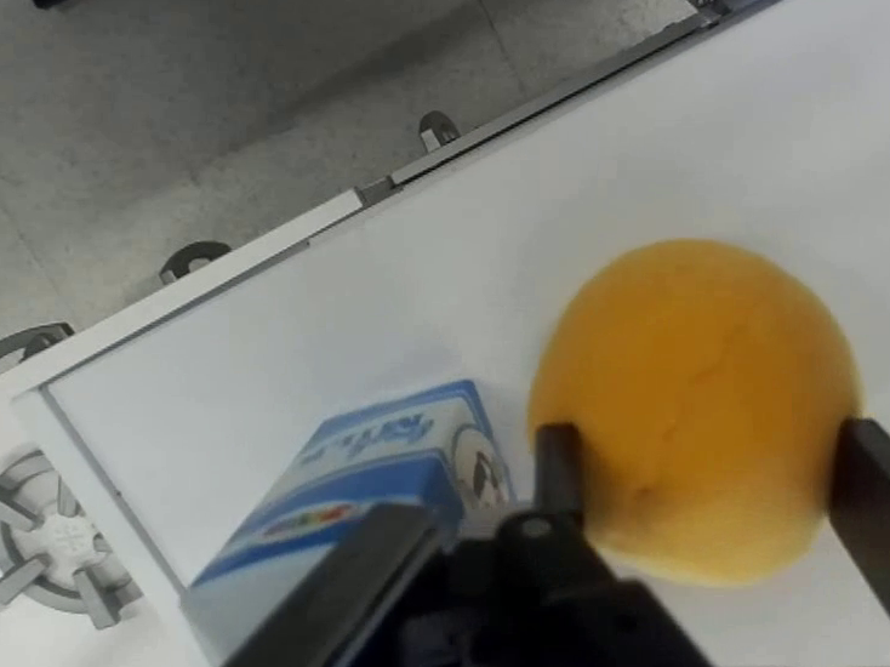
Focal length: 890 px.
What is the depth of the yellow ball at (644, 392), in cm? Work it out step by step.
Actual size ≈ 5.9 cm
Edge pixels: (541, 359), (833, 455)
Size in the image = √((833 − 541)² + (455 − 359)²) = 307 px
Distance from the camera = focal length × actual size ÷ size in the image = 890 × 5.9 ÷ 307 = 17.1 cm
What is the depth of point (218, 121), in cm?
102.2
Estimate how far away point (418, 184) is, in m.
0.21
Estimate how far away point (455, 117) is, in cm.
101.6
